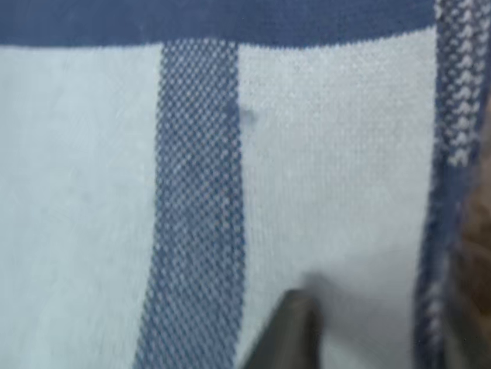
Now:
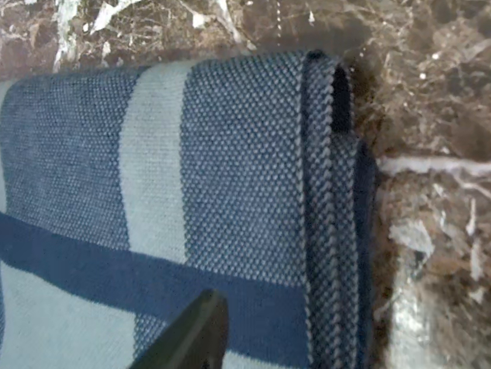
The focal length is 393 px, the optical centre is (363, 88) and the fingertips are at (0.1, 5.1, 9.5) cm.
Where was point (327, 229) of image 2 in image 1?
out of view
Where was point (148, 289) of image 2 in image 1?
[185, 3]
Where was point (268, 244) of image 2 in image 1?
out of view
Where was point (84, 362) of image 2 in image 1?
[85, 125]
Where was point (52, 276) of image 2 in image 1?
[42, 37]
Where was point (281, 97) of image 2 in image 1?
out of view
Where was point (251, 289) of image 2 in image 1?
out of view
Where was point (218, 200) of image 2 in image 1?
out of view
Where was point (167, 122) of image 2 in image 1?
out of view
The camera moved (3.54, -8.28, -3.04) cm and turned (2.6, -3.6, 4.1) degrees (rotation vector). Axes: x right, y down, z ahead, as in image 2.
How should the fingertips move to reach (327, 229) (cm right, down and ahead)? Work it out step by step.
Same point in image 1: out of view, so can't triangulate
Estimated depth ≈ 11.4 cm
Right of the camera ≈ -1.1 cm
Down from the camera ≈ 3.8 cm
Offset = (right, down, depth) − fingertips = (-1.1, 3.8, 11.4) − (0.1, 5.1, 9.5) = (-1.2, -1.3, 1.9) cm
If I closed now, would that point be between the fingertips? no
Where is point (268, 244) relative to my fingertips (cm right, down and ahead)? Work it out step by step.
Same point in image 1: out of view, so can't triangulate
Estimated depth ≈ 12.0 cm
Right of the camera ≈ -2.9 cm
Down from the camera ≈ 4.4 cm
Offset = (right, down, depth) − fingertips = (-2.9, 4.4, 12.0) − (0.1, 5.1, 9.5) = (-3.0, -0.7, 2.5) cm
If I closed now, would that point be between the fingertips? no
